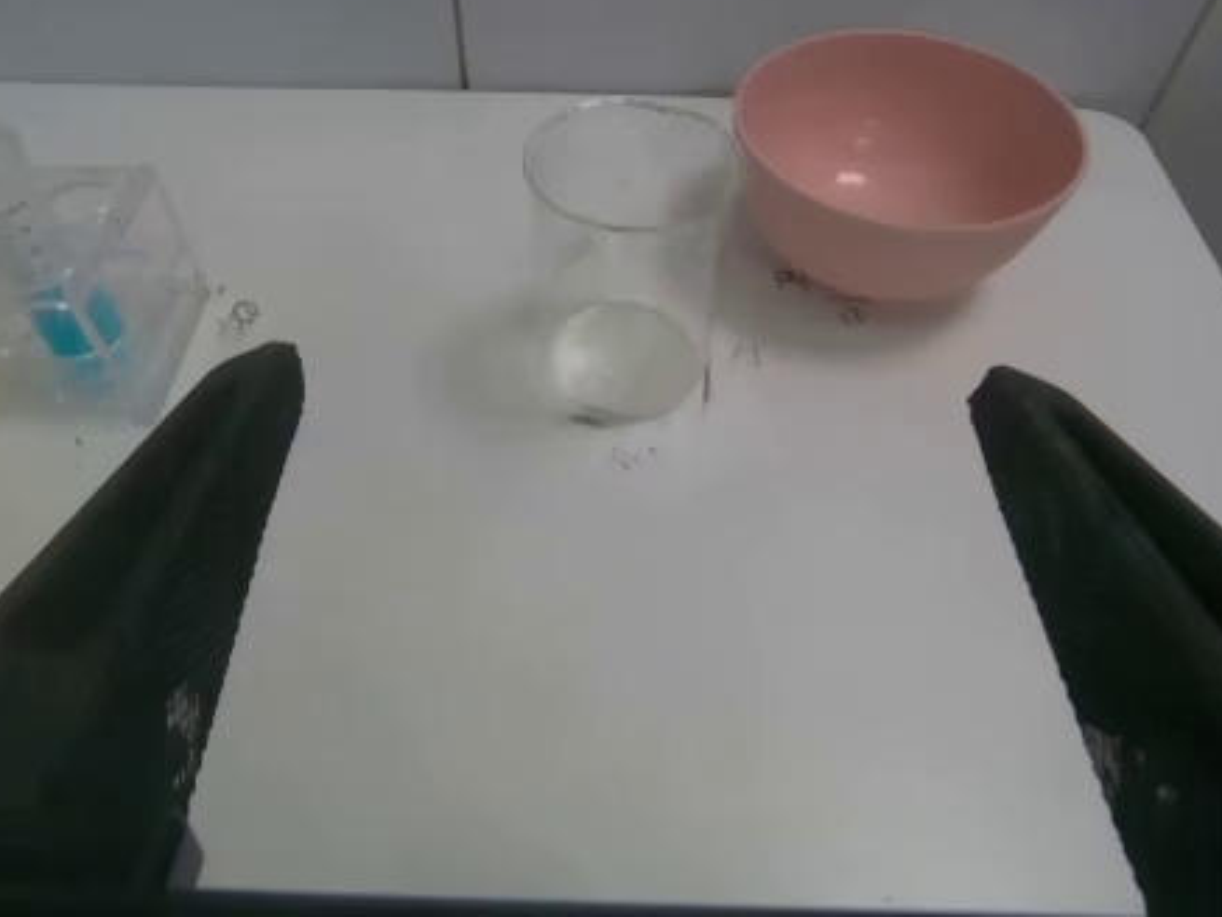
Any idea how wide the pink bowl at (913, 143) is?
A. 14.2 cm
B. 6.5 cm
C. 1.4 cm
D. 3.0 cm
A
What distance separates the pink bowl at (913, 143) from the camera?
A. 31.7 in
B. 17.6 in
B
